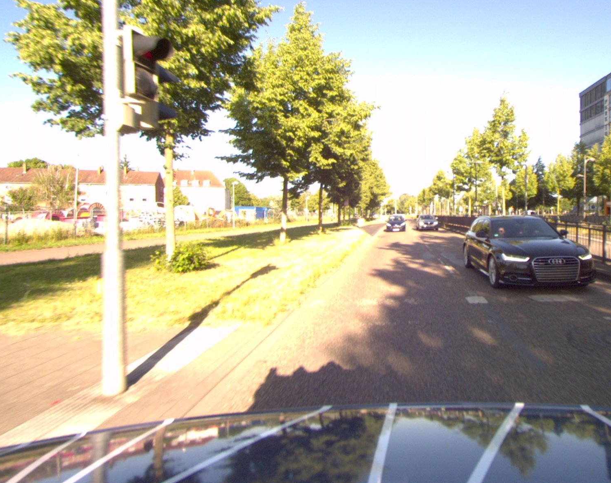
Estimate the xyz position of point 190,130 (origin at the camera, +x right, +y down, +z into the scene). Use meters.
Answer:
(-3.10, -3.20, 11.58)

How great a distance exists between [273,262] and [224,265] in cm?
164

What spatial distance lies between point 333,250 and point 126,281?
8.11 meters

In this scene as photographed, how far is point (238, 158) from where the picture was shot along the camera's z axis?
1954cm

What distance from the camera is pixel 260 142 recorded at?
17.7 m

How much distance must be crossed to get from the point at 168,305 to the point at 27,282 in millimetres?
5841

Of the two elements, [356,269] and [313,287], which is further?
[356,269]

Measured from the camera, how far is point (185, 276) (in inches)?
448

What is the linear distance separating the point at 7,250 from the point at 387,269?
1611cm

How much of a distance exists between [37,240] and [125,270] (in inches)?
431

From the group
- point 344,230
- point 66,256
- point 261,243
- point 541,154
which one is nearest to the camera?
point 66,256

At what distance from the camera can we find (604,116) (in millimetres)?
62438

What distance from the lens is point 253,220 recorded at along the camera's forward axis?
46.2m

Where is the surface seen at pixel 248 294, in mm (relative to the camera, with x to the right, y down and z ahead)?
(-1026, 1047, 8153)

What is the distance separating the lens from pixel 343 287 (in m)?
8.69

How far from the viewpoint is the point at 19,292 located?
978 centimetres

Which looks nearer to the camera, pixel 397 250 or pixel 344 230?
pixel 397 250

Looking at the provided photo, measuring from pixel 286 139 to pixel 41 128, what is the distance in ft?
31.5

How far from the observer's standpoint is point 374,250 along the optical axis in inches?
658

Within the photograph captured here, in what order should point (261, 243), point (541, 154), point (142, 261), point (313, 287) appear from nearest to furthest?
point (313, 287), point (142, 261), point (261, 243), point (541, 154)

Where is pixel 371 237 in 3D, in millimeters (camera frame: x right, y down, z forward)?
(4888, -273, 26295)

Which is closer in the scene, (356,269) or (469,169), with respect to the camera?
(356,269)

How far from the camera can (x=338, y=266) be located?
37.1 ft
